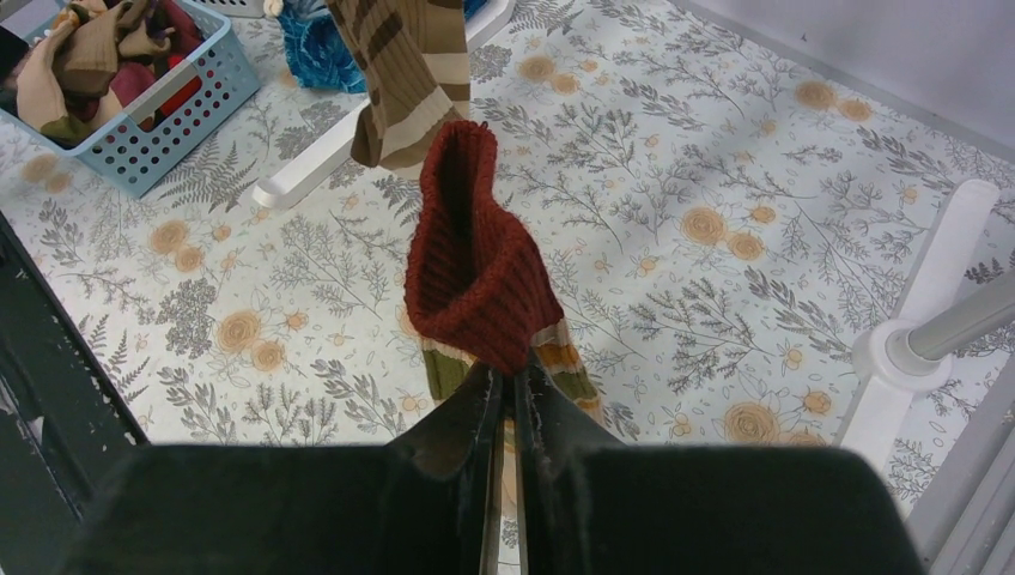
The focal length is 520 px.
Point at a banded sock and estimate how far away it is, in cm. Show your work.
Location: (484, 310)
Edge pixels: (409, 320), (544, 264)
Span in the image = √((544 - 409)² + (320 - 264)²) = 146 px
Physical span ≈ 3.1 cm
Depth = focal length · physical span / span in the image = 520 · 3.1 / 146 = 11.0 cm
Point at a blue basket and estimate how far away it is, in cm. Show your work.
Location: (132, 155)
Edge pixels: (91, 168), (232, 31)
Span in the image = √((232 - 91)² + (168 - 31)²) = 197 px
Physical span ≈ 19.5 cm
Depth = focal length · physical span / span in the image = 520 · 19.5 / 197 = 51.5 cm
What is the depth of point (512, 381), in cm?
11.6
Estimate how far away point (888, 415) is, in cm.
36.7
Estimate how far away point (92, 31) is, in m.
0.538
